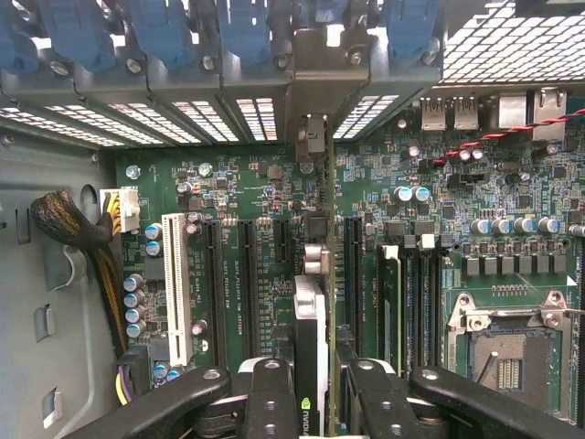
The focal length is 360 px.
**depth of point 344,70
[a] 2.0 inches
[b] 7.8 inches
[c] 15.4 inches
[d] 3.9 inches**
d

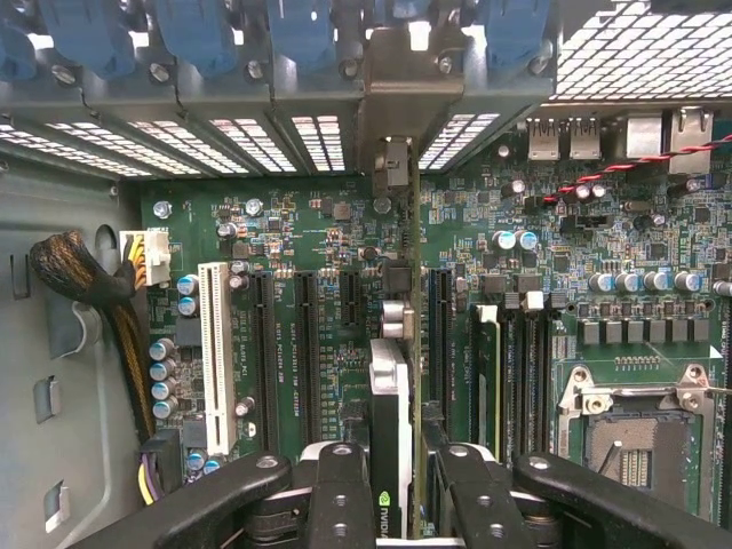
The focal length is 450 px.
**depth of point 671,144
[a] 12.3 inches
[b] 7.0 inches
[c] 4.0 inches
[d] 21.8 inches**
b

